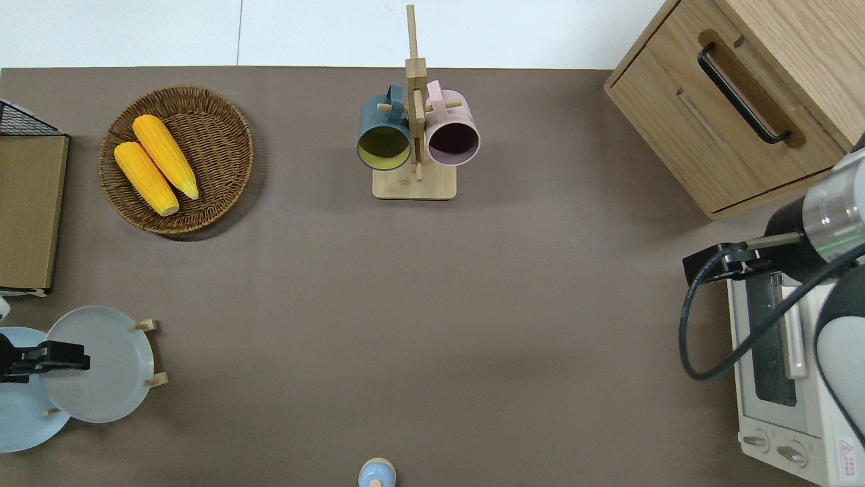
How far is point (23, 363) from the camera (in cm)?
59.3
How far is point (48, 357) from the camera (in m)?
0.60
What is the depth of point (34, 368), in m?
0.62
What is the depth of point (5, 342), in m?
0.58
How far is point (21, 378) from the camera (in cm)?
67.6
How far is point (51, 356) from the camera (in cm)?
60.0
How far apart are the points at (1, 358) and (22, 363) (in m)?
0.03
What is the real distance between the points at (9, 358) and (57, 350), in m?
0.05
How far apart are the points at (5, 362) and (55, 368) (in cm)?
7.1
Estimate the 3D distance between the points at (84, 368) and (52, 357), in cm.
9.1
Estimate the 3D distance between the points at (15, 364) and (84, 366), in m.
0.10
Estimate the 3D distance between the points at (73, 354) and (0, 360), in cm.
8.5
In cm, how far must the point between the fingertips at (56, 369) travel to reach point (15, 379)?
4.6
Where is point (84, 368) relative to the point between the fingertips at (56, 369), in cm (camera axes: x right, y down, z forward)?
4.8, -0.3, -0.9
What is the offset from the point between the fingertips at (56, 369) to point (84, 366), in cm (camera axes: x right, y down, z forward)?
5.0, -0.8, -1.1
